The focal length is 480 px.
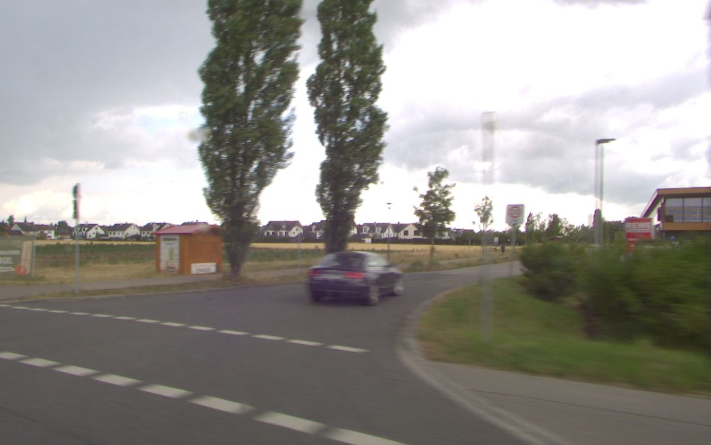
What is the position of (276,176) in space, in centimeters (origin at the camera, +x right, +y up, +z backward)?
(-300, 165, -1806)

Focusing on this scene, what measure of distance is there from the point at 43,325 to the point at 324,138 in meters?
17.2

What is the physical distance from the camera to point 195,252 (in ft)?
76.9

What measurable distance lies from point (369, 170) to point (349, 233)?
10.3ft

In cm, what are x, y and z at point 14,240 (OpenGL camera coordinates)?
(-1489, -73, -1997)

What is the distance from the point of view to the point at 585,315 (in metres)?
14.6

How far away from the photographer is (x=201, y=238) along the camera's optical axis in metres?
23.8

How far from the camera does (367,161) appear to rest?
947 inches

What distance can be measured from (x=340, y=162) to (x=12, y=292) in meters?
14.2

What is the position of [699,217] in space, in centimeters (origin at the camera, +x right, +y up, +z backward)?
(4058, 51, -6107)

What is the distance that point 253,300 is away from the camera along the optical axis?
525 inches

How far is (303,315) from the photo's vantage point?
1100cm

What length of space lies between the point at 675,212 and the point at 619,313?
6126 centimetres

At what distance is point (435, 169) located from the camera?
118 feet

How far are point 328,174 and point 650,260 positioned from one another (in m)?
15.0

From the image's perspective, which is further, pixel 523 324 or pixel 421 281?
pixel 421 281

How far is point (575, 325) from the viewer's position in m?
11.9

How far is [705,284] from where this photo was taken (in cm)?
957

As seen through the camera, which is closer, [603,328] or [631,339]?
[631,339]

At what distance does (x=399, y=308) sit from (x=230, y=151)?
843 cm

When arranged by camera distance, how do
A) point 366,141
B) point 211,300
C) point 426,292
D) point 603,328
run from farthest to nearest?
point 366,141, point 426,292, point 211,300, point 603,328

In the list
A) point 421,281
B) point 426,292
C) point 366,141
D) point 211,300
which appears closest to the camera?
point 211,300

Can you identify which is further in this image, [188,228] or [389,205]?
[389,205]
